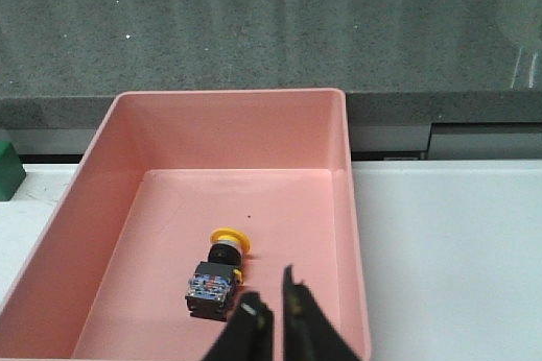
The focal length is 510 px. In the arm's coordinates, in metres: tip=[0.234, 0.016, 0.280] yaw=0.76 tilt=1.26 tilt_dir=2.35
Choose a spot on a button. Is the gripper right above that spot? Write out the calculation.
Button: pixel (215, 281)
Spot straight below the gripper: (279, 328)
Gap right in the image ≈ -0.065 m
Gap up in the image ≈ 0.219 m
Image right, in the arm's axes = (cos(yaw), sin(yaw)) = (cos(0.76), sin(0.76)) = (0.725, 0.689)
Image up, in the arm's axes = (-sin(yaw), cos(yaw)) = (-0.689, 0.725)
Move = gap right × image right + gap up × image up = -0.065 × (0.725, 0.689) + 0.219 × (-0.689, 0.725) = (-0.198, 0.114) m
New position = tip + move = (0.234, 0.016) + (-0.198, 0.114) = (0.036, 0.130) m
Distance to move = √((-0.198)² + 0.114²) = 0.228 m
Lined up (within 0.02 m)? 0.228 ≥ 0.02, so no
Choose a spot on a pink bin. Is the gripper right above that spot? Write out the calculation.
Pink bin: pixel (228, 97)
Spot straight below the gripper: (279, 328)
Gap right in the image ≈ -0.056 m
Gap up in the image ≈ 0.410 m
Image right, in the arm's axes = (cos(yaw), sin(yaw)) = (cos(0.76), sin(0.76)) = (0.725, 0.689)
Image up, in the arm's axes = (-sin(yaw), cos(yaw)) = (-0.689, 0.725)
Move = gap right × image right + gap up × image up = -0.056 × (0.725, 0.689) + 0.410 × (-0.689, 0.725) = (-0.323, 0.259) m
New position = tip + move = (0.234, 0.016) + (-0.323, 0.259) = (-0.089, 0.275) m
Distance to move = √((-0.323)² + 0.259²) = 0.414 m
Lined up (within 0.02 m)? 0.414 ≥ 0.02, so no
